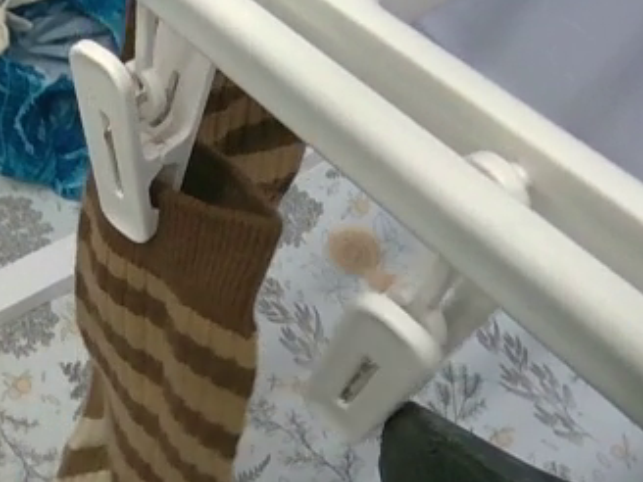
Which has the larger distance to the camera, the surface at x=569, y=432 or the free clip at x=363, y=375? The surface at x=569, y=432 is deeper.
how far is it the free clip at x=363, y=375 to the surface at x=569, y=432 That's roughly 48.0 cm.
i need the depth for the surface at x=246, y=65 12.2 cm, roughly.
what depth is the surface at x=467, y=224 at Maybe 10.1 cm.
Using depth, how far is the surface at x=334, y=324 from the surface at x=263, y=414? Around 8.5 cm.
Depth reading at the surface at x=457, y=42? The depth is 76.1 cm.
